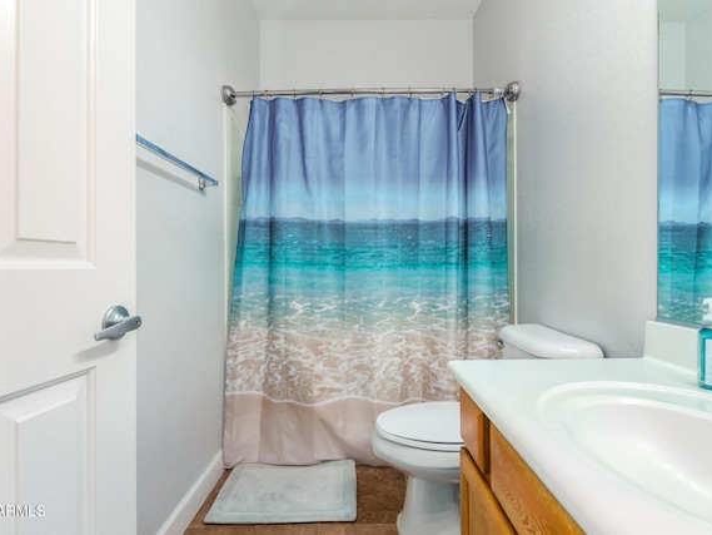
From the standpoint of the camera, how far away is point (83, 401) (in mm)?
608

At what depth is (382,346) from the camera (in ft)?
5.65

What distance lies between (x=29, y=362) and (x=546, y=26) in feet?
6.03

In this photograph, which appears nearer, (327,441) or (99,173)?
(99,173)

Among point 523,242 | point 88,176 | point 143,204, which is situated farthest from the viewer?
point 523,242

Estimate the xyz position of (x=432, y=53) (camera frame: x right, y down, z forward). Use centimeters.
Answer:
(49, -136, 221)

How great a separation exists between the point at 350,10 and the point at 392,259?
1.58 meters

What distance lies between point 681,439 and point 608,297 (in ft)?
1.81

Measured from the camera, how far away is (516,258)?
167cm

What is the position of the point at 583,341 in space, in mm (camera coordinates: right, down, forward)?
(713, 231, 1089)

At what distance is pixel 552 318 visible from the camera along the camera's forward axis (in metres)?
1.35

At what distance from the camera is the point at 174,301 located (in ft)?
4.13

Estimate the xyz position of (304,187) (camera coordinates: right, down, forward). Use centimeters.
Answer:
(-25, -40, 173)

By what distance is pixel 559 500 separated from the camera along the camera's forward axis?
40 centimetres

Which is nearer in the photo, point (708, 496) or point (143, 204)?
point (708, 496)

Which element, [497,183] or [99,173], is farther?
[497,183]

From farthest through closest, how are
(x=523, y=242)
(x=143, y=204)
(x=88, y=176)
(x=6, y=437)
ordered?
(x=523, y=242)
(x=143, y=204)
(x=88, y=176)
(x=6, y=437)

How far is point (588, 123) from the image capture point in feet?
3.66

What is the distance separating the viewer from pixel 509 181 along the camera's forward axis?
5.60ft

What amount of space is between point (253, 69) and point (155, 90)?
1.16 meters

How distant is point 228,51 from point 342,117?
0.65 metres

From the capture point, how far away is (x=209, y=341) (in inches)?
61.8

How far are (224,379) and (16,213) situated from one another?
1.41 metres
